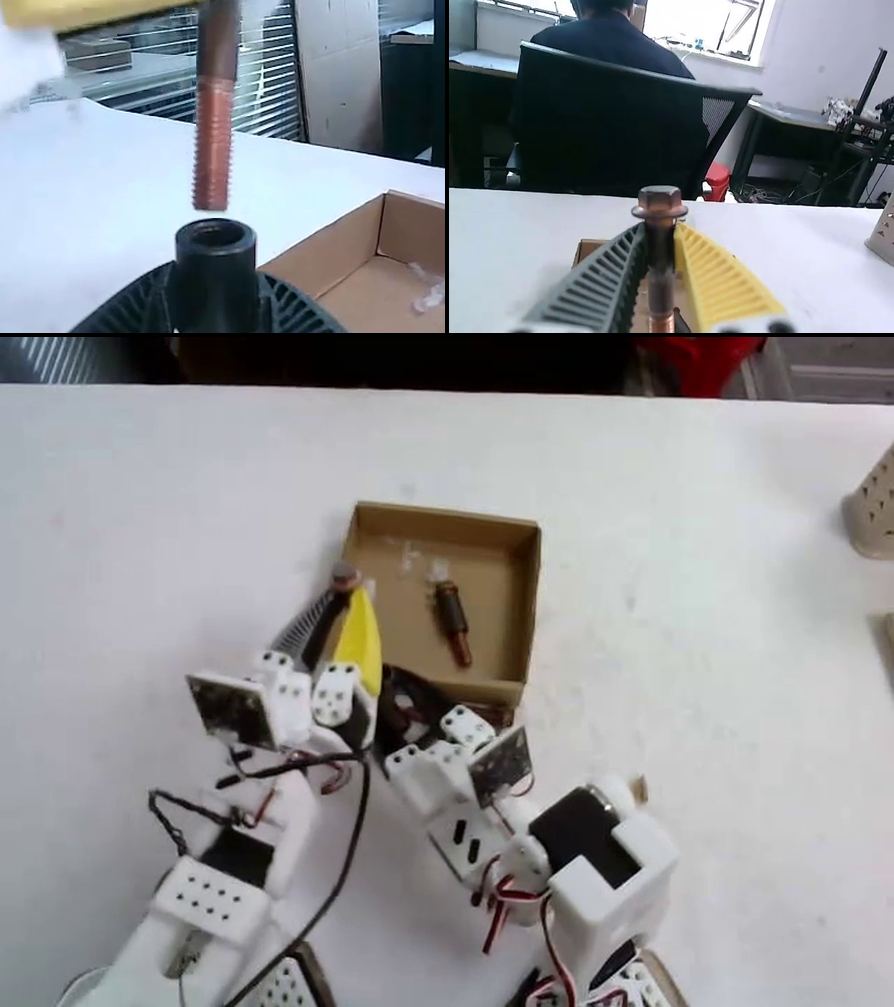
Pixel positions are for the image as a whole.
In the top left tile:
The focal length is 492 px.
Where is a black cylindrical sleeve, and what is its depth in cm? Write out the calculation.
Position in the image: (214, 255)
Edges: (174, 300), (257, 300)
Span in pixels = 257 − 174 = 83 px
True span ≈ 1.9 cm
Depth = focal length × true span ÷ span in pixels = 492 × 1.9 ÷ 83 = 11.3 cm
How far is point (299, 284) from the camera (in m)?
0.234
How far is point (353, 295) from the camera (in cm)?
25.1
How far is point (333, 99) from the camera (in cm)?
103.3
